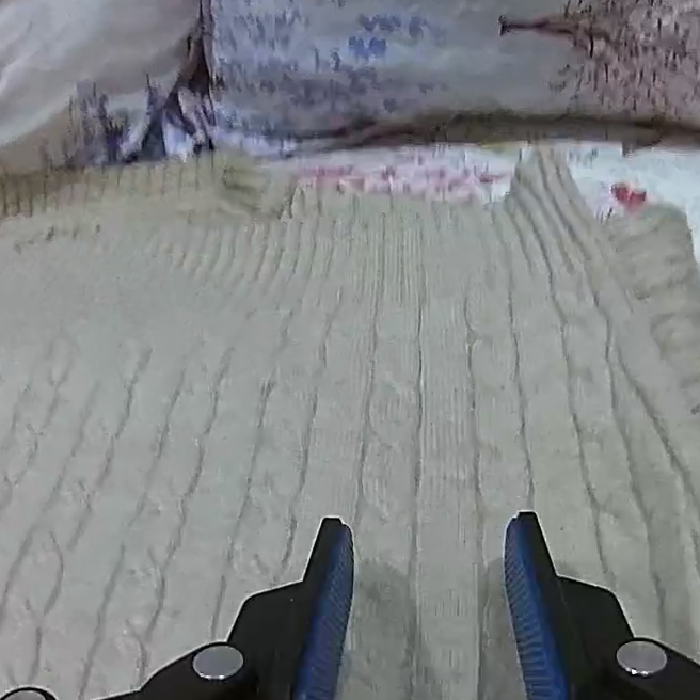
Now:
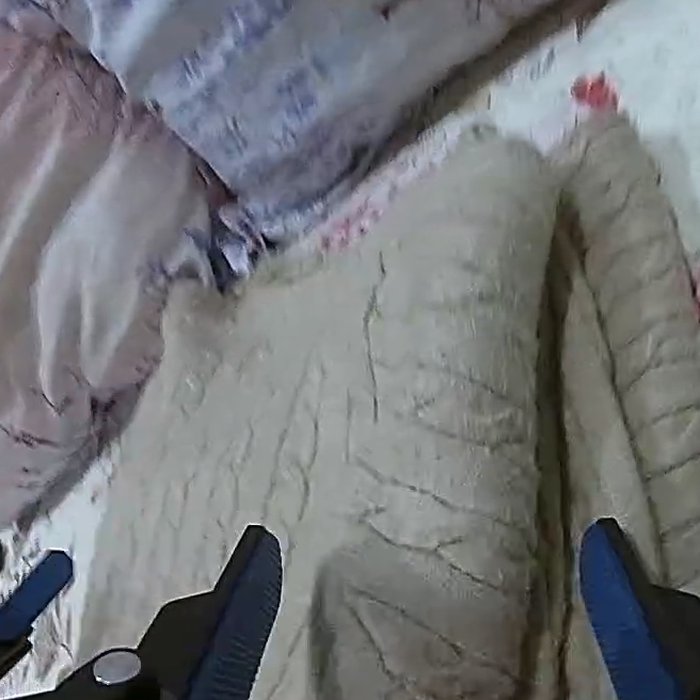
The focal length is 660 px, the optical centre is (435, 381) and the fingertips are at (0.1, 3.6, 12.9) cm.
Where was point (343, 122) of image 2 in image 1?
[386, 88]
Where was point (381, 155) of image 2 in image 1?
[382, 138]
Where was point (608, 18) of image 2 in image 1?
[656, 156]
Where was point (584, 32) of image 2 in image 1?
[629, 153]
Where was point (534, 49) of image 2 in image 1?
[574, 140]
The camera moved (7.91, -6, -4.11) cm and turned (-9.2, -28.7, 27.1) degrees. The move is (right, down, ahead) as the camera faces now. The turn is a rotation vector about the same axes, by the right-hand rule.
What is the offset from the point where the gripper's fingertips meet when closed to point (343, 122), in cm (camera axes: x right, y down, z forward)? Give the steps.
In image 1: (386, 88)
Lens distortion: large, but it has little effect on this depth
With the camera's turn undone = (386, 88) rotated by (9.2, 28.7, -27.1) degrees = (551, -81)
Parallax in x = 551 - 343 = 208 px
Pixels from centre = 551 - 435 = 116 px
Depth = (focal length * move right - pixels from centre * move ahead) / parallax = (660 * 7.91 - 116 * (-4.11)) / 208 = (5220.6 - (-476.76)) / 208 = 5697.36 / 208 = 27.4 cm
Right of the camera ≈ -4.1 cm
Down from the camera ≈ -11.5 cm
From the fingertips = (right, down, depth) - fingertips = (-4.1, -11.5, 27.4) - (0.1, 3.6, 12.9) = (-4.2, -15.1, 14.5) cm
Between the fingers? no
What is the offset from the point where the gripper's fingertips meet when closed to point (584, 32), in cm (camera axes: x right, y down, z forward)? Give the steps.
In image 1: (629, 153)
Lens distortion: large, but it has little effect on this depth
With the camera's turn undone = (629, 153) rotated by (9.2, 28.7, -27.1) degrees = (888, -253)
Parallax in x = 888 - 584 = 304 px
Pixels from centre = 888 - 435 = 453 px
Depth = (focal length * move right - pixels from centre * move ahead) / parallax = (660 * 7.91 - 453 * (-4.11)) / 304 = (5220.6 - (-1861.83)) / 304 = 7082.43 / 304 = 23.3 cm
Right of the camera ≈ 6.0 cm
Down from the camera ≈ -14.0 cm
From the fingertips = (right, down, depth) - fingertips = (6.0, -14.0, 23.3) - (0.1, 3.6, 12.9) = (5.9, -17.6, 10.4) cm
Between the fingers? no
